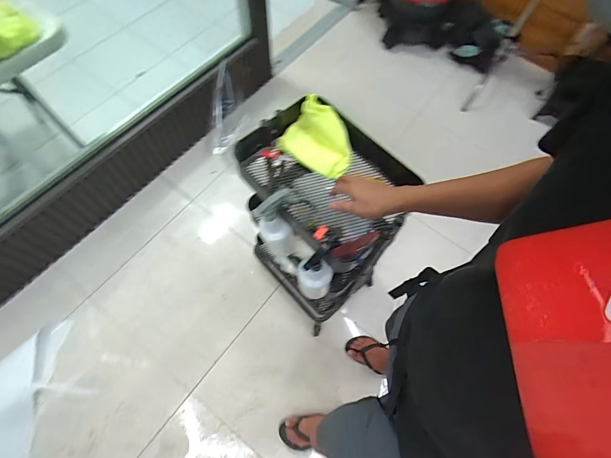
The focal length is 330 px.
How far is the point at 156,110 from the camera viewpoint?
4.577 feet

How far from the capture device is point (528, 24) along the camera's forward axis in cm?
164.2

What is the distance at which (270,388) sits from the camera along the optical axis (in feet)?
4.306

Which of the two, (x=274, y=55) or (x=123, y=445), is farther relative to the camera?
(x=274, y=55)

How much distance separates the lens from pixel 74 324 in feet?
4.510

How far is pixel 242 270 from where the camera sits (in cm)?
145.7

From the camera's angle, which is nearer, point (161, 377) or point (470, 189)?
point (470, 189)

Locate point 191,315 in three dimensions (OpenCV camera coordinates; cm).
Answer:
(-49.2, 37.2, 143.8)

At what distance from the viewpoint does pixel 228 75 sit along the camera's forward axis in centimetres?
157.5

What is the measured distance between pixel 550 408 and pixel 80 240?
1.734 m

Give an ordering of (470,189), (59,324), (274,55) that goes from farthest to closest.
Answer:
1. (274,55)
2. (59,324)
3. (470,189)

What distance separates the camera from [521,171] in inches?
19.23

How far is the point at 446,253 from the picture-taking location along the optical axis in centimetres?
153.8

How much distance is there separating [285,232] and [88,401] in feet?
3.503

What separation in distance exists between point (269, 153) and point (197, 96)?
31.19 inches

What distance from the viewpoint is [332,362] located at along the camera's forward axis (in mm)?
1358

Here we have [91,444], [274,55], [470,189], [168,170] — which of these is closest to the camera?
[470,189]

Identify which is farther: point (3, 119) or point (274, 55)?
point (274, 55)

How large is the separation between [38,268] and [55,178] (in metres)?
0.392

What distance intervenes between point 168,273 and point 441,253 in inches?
49.52

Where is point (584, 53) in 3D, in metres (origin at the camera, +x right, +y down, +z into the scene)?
(1.291, -0.810, 1.536)

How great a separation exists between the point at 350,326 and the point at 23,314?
140.8 centimetres

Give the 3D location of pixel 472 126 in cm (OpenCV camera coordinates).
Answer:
(90.4, -55.4, 179.7)
